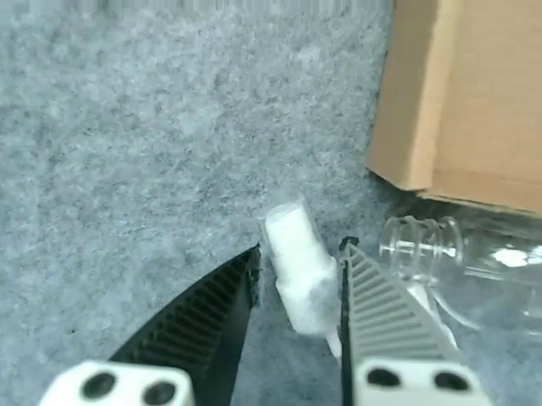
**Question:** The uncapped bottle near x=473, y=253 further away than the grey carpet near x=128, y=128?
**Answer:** No.

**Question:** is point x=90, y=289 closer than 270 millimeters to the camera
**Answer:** Yes.

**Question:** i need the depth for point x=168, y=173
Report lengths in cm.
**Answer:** Around 13.2 centimeters.

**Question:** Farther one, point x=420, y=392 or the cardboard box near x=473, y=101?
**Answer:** The cardboard box near x=473, y=101.

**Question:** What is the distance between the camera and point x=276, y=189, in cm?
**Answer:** Around 13.1 centimeters.

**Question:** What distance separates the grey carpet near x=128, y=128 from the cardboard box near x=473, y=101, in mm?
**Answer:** Around 112 millimeters.

